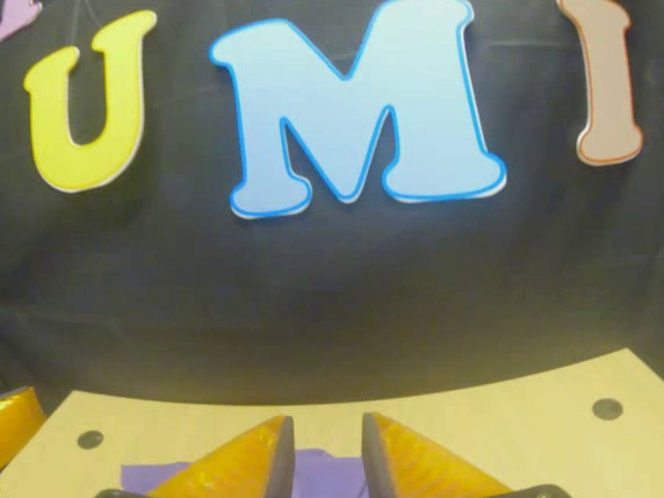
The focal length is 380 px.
Can you estimate how far pixel (439, 300) is from the counter @ (557, 471), in millimeters?
Approx. 337 millimetres
For pixel (439, 300) and pixel (367, 64), how much farther from the camera is the first, in millimeters?
Approx. 100 millimetres
Give me the range from the camera to the counter @ (557, 471). Report lengths in millimeters.
Approx. 342 millimetres
